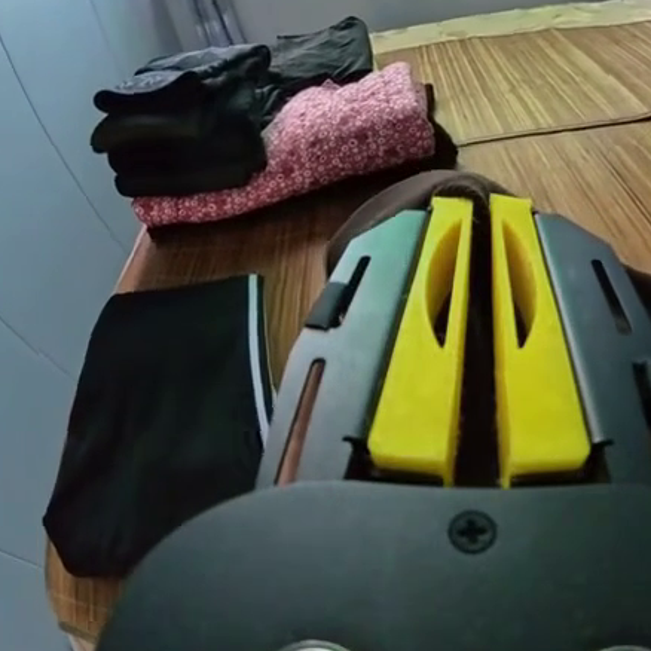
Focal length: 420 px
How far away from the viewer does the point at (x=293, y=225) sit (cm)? 71.5
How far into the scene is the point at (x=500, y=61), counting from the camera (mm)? 862
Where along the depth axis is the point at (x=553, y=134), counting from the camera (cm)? 63.2
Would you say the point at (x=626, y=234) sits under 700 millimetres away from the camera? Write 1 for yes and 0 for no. 1
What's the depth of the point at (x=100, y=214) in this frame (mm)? 1422
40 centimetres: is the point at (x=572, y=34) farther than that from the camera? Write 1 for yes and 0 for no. 1
